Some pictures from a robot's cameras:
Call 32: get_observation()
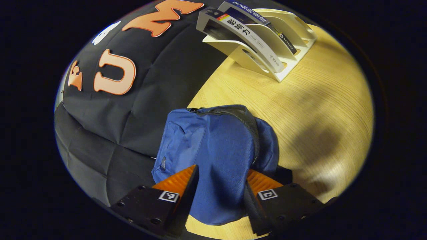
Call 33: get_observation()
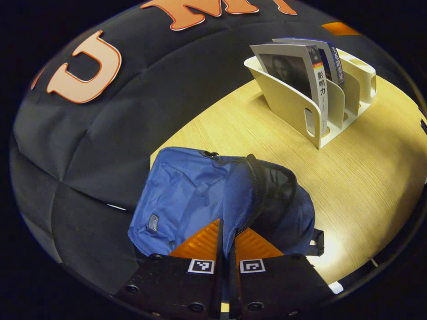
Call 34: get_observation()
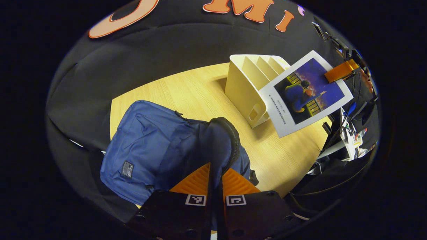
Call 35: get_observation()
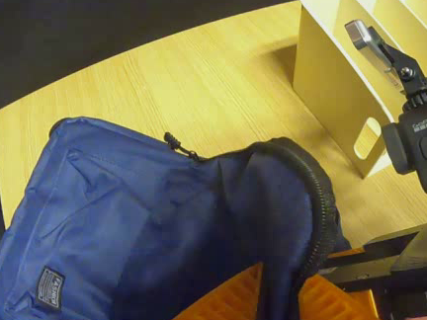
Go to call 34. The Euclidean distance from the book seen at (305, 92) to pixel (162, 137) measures four hundred three millimetres.
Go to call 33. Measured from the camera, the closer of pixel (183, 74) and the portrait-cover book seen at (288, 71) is the portrait-cover book seen at (288, 71).
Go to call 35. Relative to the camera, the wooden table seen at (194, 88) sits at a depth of five hundred sixty-one millimetres.
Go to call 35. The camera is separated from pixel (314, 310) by one hundred two millimetres.
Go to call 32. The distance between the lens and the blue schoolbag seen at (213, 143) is one hundred ninety-two millimetres.
